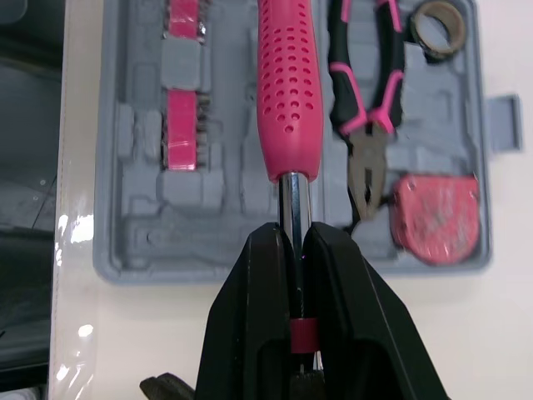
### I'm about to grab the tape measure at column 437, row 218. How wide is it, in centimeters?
Just about 5.6 centimeters.

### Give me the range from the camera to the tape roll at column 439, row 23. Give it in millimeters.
Approximately 225 millimeters.

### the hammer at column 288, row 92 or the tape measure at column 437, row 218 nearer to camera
The hammer is closer to the camera.

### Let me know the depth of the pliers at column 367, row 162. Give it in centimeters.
Somewhere near 19.9 centimeters.

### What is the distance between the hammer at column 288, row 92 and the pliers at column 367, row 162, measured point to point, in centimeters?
Approximately 10.9 centimeters.

